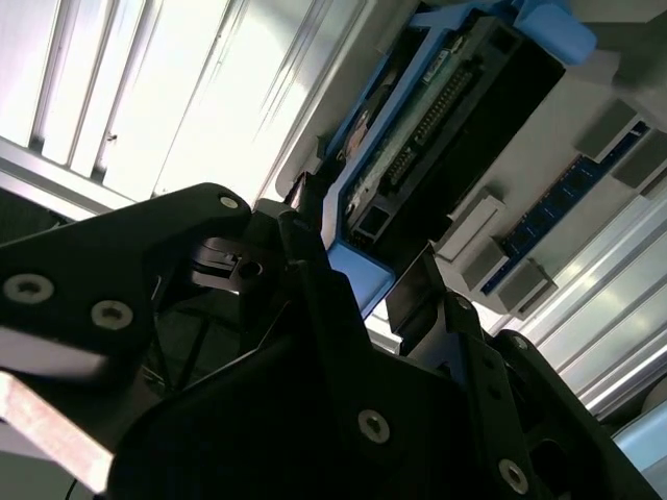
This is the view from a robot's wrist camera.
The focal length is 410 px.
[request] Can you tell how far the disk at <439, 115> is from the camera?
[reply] It's 11 cm away.
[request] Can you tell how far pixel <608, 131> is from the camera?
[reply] It's 24 cm away.
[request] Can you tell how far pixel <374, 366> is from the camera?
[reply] It's 8 cm away.
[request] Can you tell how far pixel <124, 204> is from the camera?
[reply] It's 28 cm away.
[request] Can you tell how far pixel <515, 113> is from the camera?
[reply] It's 10 cm away.
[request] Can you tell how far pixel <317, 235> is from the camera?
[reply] It's 12 cm away.
